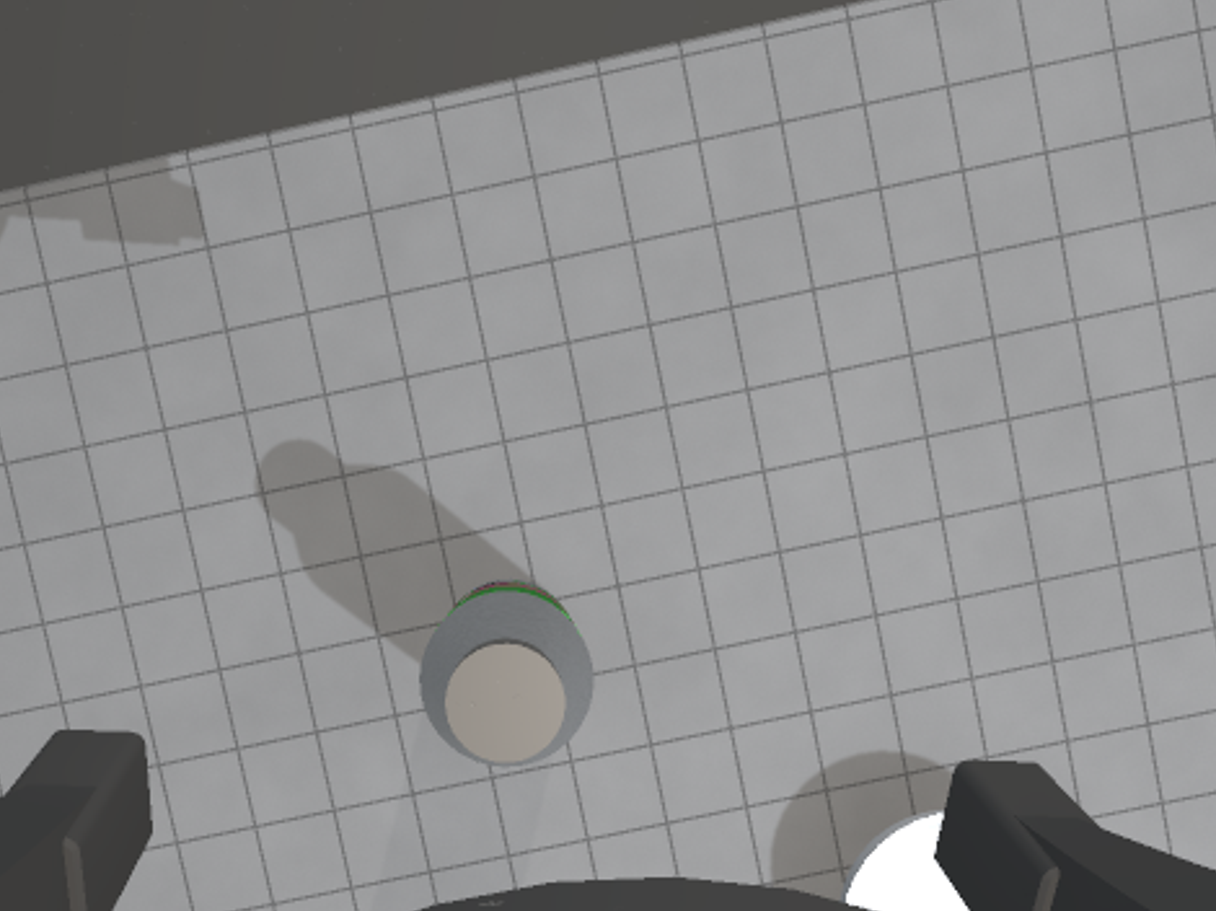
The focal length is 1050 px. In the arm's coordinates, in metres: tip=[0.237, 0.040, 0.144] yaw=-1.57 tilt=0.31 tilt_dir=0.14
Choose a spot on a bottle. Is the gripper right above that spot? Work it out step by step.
Bottle: at (505, 676)
Where the gripper would land: (530, 638)
Gap right in the image ≈ -0.007 m
Gap up in the image ≈ -0.008 m
Image right, in the arm's axes = (cos(yaw), sin(yaw)) = (cos(-1.57), sin(-1.57)) = (0.001, -1.000)
Image up, in the arm's axes = (-sin(yaw), cos(yaw)) = (1.000, 0.001)
Move = gap right · image right + gap up · image up = -0.007 · (0.001, -1.000) + (-0.008) · (1.000, 0.001) = (-0.008, 0.007) m
Target = tip + move = (0.237, 0.040) + (-0.008, 0.007) = (0.229, 0.047) m
Length of the move = √((-0.008)² + 0.007²) = 0.011 m
Lined up (within 0.02 m)? 0.011 < 0.02, so yes
